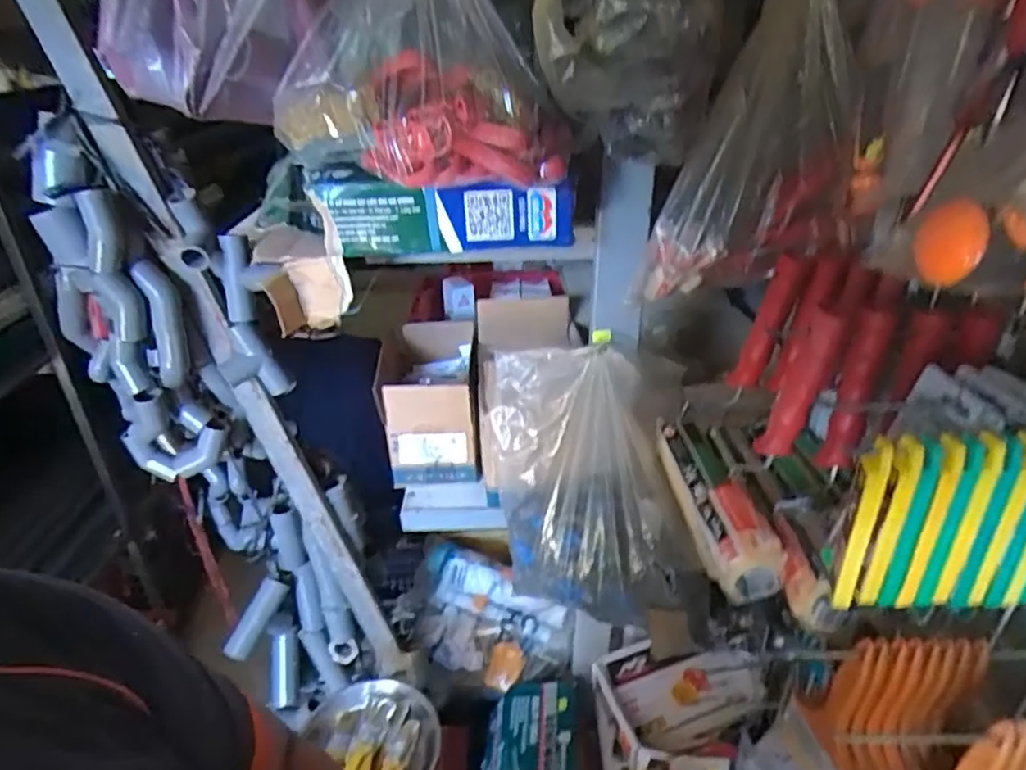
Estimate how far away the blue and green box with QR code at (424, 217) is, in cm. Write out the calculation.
Edge pixels: (307, 190), (574, 205)
True size: about 27.0 cm
Apparent size = sqrt((574 - 307)^2 + (205 - 190)^2) = 267 px
Focal length: about 640 px
Depth = focal length * true size / apparent size = 640 * 27.0 / 267 = 64.7 cm
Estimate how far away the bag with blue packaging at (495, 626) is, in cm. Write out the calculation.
Edge pixels: (418, 621), (573, 621)
True size: about 29.2 cm
Apparent size = 573 - 418 = 155 px
Depth = focal length * true size / apparent size = 640 * 29.2 / 155 = 120.6 cm
